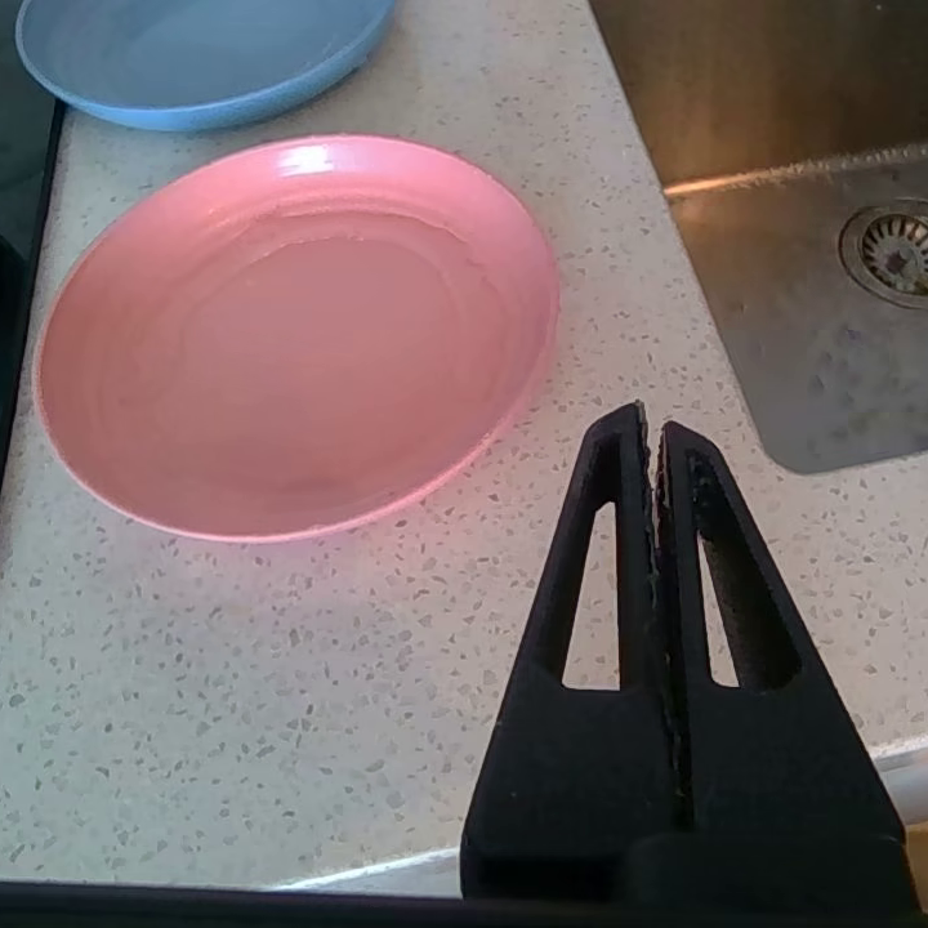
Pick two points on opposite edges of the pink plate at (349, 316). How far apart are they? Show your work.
Real size: about 20.9 cm
Edge pixels: (52, 444), (543, 234)
Size in pixels = sqrt((543 - 52)^2 + (444 - 234)^2) = 534 px
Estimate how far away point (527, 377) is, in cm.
30.1
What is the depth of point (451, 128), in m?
0.430
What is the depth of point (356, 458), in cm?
33.1
